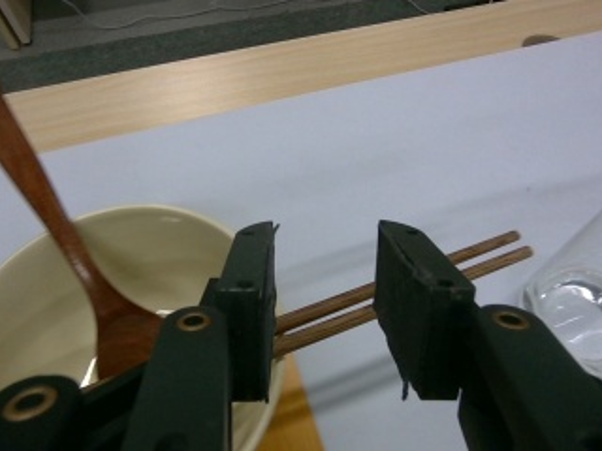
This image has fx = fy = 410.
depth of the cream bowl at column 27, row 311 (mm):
168
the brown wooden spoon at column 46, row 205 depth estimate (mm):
161
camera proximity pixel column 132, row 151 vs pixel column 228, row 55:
pixel column 132, row 151
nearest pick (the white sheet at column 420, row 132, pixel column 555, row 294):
pixel column 555, row 294
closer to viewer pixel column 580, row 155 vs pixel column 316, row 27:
pixel column 580, row 155
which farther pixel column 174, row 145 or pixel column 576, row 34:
pixel column 576, row 34
